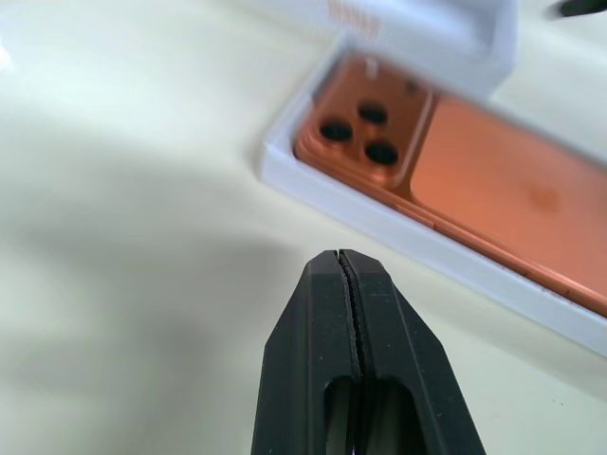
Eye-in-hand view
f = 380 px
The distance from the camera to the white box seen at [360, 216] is 15.1 centimetres.
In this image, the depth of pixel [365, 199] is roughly 14.7 centimetres.
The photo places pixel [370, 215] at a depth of 14.9 centimetres.
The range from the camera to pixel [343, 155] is 14.7 centimetres.
